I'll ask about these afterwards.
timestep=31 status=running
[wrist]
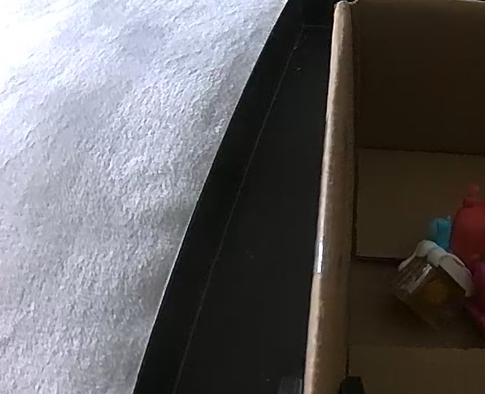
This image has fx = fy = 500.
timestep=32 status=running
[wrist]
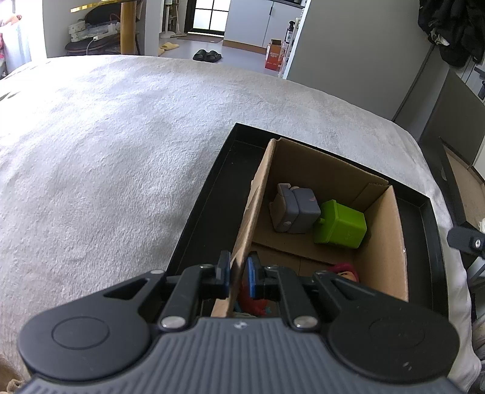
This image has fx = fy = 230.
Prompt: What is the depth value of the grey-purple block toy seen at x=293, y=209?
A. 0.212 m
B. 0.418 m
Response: A

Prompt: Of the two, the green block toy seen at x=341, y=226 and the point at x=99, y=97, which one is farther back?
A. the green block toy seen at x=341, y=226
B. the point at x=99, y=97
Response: B

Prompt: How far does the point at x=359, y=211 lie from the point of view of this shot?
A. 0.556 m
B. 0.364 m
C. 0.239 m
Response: C

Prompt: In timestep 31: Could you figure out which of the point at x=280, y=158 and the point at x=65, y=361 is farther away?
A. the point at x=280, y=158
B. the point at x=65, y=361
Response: A

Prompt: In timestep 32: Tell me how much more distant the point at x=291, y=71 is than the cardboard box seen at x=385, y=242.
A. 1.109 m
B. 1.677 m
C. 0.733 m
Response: A

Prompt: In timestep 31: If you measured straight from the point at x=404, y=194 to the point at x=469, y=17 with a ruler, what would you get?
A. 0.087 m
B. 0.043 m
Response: A

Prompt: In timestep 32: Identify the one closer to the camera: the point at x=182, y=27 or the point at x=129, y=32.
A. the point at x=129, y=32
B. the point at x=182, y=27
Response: A

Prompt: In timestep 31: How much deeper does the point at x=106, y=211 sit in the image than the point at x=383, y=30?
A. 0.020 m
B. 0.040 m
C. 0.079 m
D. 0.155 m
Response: C

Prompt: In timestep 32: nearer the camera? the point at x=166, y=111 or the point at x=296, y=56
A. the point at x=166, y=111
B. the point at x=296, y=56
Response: A

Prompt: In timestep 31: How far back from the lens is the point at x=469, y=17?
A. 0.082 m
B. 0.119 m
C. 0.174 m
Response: C

